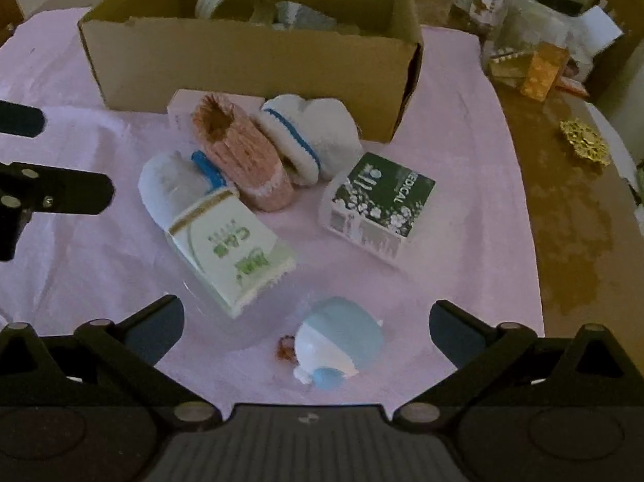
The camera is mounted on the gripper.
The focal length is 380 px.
Input: If detections are sorted by top-left-origin y in descending order, which comes first, the green-white packet at (229, 246) or the pink knitted bootie at (244, 153)? Return JSON.
Output: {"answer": "the green-white packet"}
Input: If you traced a finger across the picture starting from its left side, would it hit the small blue-white ball-like toy at (339, 341) after the green-white packet at (229, 246)? Return JSON.
Output: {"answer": "yes"}
Input: If you're looking at the small blue-white ball-like toy at (339, 341) in the image and want to look at the green-white packet at (229, 246) next, which way do you shift your gaze, left or right? Return JSON.
Output: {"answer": "left"}
Input: With y measured upward from the image's bottom edge, is the y of the small blue-white ball-like toy at (339, 341) greater than the y of the pink knitted bootie at (244, 153)? Return JSON.
Output: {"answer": "no"}
